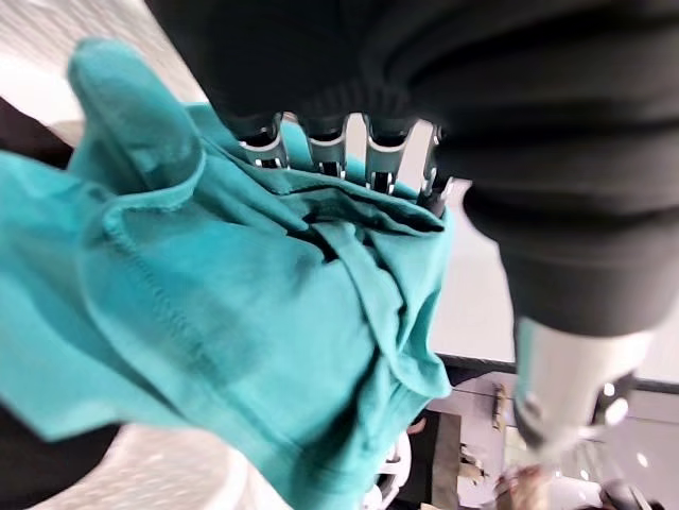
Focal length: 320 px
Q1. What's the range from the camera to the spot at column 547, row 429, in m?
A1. It's about 0.140 meters away.

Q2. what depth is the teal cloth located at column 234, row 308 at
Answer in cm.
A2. About 10.9 centimeters from the camera.

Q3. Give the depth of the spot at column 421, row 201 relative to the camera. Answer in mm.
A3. Somewhere near 144 millimeters.

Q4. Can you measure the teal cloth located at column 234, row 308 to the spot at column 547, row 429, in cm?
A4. Close to 14.1 centimeters.

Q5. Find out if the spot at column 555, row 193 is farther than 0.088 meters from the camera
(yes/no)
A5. No.

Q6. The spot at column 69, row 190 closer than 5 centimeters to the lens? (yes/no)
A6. No.

